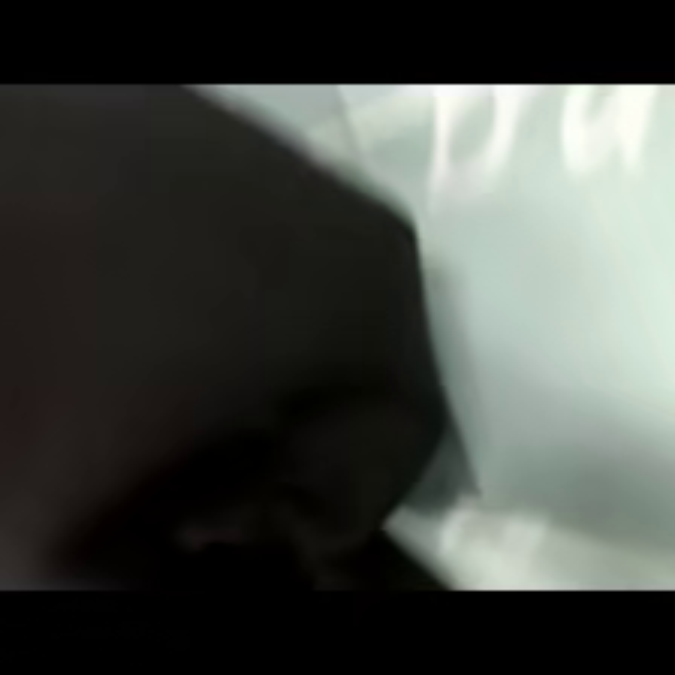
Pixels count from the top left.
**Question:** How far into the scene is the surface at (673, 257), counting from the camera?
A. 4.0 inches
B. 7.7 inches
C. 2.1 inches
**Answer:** A

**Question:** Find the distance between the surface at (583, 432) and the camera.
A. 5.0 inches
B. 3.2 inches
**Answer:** A

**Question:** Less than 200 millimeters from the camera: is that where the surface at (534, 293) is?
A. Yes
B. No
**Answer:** A

